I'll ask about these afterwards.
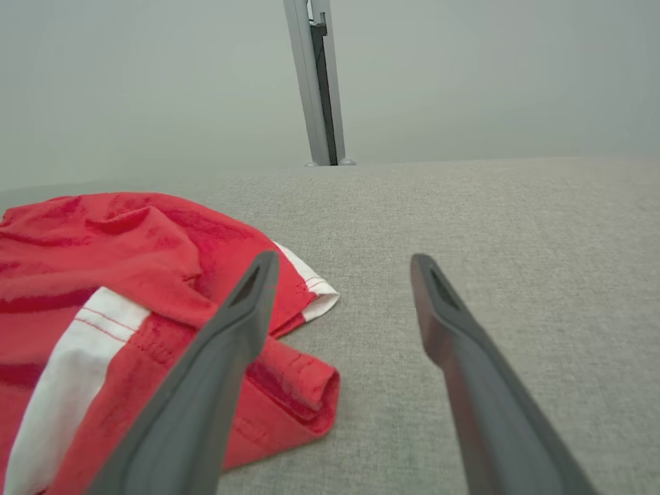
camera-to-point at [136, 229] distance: 0.252 m.
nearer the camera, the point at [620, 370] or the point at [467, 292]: The point at [620, 370].
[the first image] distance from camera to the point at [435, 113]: 0.604 m.
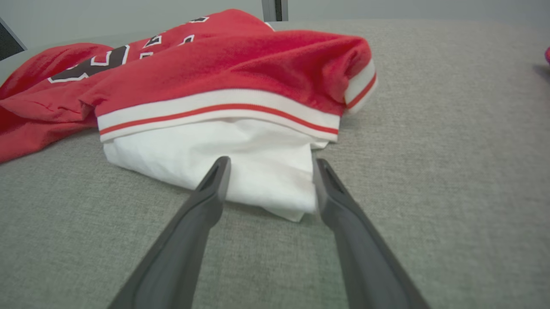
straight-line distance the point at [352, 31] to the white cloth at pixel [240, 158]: 0.229 m.
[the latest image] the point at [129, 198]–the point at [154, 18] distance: 0.724 m.
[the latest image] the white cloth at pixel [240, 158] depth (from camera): 0.119 m.
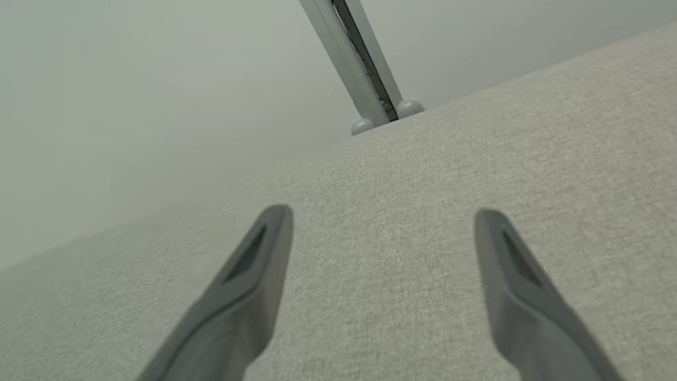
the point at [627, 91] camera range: 0.269 m.
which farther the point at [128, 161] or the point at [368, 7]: The point at [128, 161].
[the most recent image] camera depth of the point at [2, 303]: 0.501 m.
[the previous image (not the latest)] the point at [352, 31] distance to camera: 0.250 m.
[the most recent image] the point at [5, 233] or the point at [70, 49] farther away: The point at [5, 233].
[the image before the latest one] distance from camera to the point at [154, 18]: 0.628 m.
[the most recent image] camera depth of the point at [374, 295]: 0.232 m.
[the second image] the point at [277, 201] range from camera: 0.103 m.
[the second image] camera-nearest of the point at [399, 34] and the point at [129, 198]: The point at [129, 198].
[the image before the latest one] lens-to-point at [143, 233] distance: 0.108 m.
